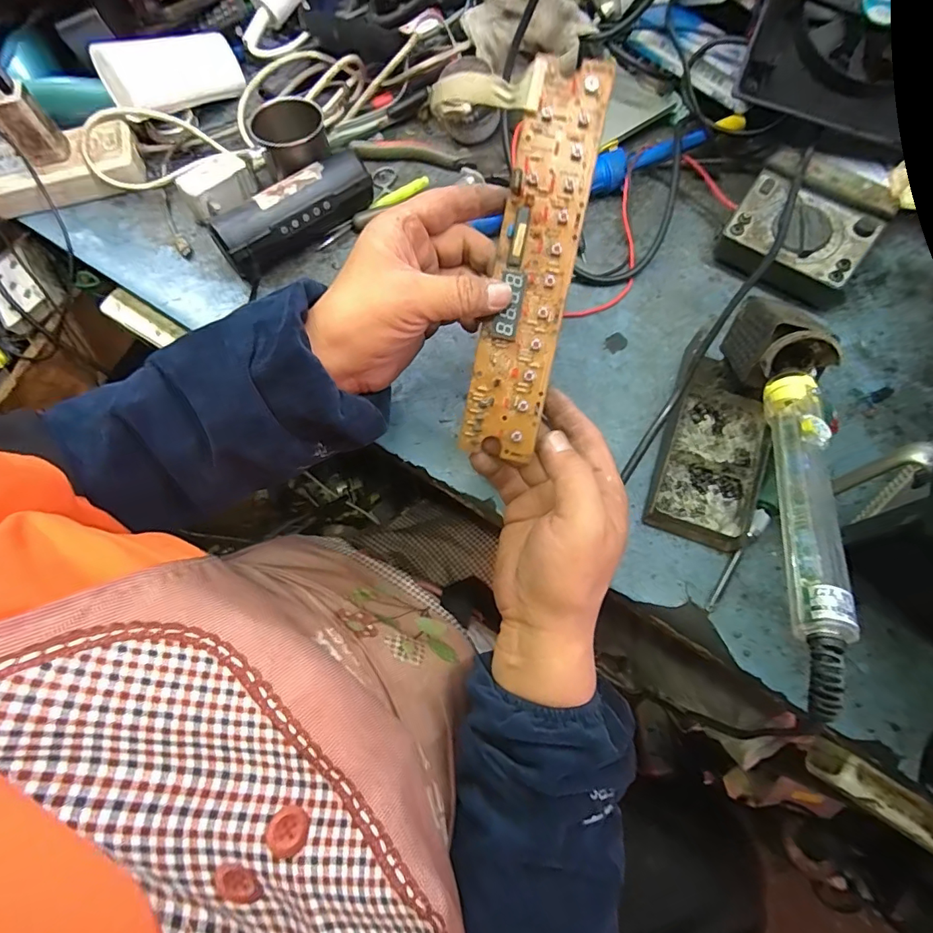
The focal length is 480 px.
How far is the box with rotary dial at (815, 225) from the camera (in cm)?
42.6
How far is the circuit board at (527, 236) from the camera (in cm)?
31.1
